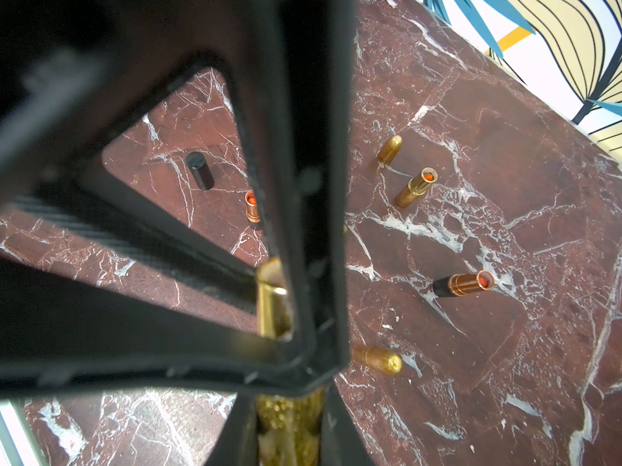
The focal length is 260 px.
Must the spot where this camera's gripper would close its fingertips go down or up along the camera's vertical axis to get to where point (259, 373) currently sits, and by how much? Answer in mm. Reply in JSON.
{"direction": "up", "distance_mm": 25}

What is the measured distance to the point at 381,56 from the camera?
404mm

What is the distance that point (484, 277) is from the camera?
25.5 centimetres

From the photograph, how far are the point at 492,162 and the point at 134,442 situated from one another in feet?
1.644

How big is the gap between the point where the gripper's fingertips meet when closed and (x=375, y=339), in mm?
209

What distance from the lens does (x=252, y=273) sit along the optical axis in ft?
0.238

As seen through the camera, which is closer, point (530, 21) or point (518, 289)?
point (518, 289)

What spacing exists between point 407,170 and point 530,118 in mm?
212

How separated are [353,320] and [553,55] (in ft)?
1.516

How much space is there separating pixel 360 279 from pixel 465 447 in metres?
0.173

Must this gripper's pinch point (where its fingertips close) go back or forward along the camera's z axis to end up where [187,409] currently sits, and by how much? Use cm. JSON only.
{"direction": "forward", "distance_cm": 14.2}

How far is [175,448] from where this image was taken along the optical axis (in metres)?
0.227

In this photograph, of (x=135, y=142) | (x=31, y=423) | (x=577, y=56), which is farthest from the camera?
(x=577, y=56)

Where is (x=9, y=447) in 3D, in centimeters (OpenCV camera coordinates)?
(-26.5, 17.7, 20.7)

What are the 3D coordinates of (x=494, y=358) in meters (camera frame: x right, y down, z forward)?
(0.190, 0.122, 0.297)

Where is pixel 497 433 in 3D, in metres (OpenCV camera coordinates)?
(0.178, 0.181, 0.275)

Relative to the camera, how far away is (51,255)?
10.03 inches

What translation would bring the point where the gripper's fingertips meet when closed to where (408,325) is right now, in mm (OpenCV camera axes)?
(111, 42, 197)

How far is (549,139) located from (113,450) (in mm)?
617

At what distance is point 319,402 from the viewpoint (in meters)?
0.073

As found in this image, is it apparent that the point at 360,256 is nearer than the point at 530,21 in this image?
Yes

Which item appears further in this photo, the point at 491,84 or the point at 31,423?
the point at 491,84

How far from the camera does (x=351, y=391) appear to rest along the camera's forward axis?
265mm

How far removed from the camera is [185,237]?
64mm

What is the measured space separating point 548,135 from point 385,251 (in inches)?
11.81

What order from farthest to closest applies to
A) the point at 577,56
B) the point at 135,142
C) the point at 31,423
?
the point at 577,56
the point at 135,142
the point at 31,423

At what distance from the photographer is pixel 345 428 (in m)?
0.068
